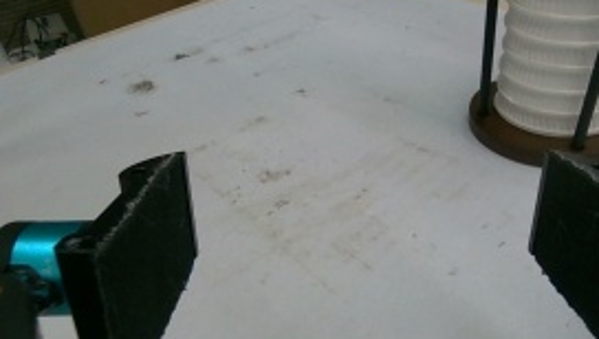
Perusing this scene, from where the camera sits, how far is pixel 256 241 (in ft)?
0.875

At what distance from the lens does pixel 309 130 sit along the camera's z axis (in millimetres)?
354

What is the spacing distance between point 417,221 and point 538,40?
0.396 feet

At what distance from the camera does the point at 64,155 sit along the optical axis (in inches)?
14.93

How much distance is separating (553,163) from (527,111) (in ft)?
0.694

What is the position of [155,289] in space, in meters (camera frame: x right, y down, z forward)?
(-0.026, 0.022, 0.088)

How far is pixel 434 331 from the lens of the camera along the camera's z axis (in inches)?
7.96

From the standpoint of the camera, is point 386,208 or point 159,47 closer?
point 386,208

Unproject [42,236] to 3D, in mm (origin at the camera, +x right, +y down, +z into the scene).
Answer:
(-43, 12, 83)

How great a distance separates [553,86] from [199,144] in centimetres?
23.9

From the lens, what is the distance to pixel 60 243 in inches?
2.87

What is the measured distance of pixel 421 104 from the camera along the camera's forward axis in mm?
362

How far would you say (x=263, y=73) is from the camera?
0.446 metres

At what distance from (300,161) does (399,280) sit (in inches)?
4.81

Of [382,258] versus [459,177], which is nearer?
[382,258]

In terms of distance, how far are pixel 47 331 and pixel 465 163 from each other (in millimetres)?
250

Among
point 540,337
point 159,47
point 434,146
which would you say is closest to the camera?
point 540,337

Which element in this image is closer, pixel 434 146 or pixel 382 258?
pixel 382 258

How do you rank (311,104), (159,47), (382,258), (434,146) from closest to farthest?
(382,258), (434,146), (311,104), (159,47)

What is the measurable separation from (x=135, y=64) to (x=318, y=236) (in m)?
0.337

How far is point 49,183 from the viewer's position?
1.146 ft

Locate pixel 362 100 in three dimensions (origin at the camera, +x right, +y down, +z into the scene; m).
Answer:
(0.050, -0.054, 0.379)

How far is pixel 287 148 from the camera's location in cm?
33.8
